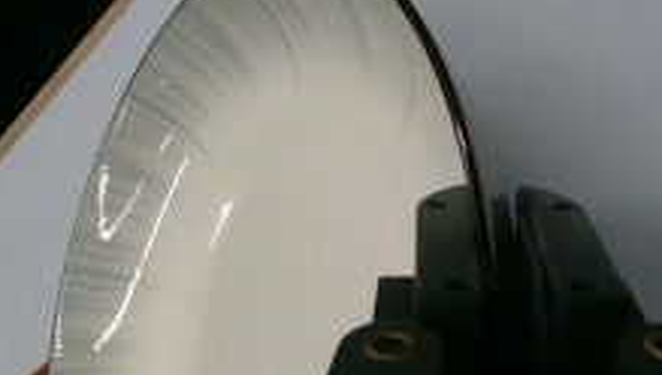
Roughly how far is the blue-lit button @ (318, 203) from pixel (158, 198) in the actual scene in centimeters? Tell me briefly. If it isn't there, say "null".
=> null
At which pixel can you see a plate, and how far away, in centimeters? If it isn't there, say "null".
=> (252, 219), 19.4 cm
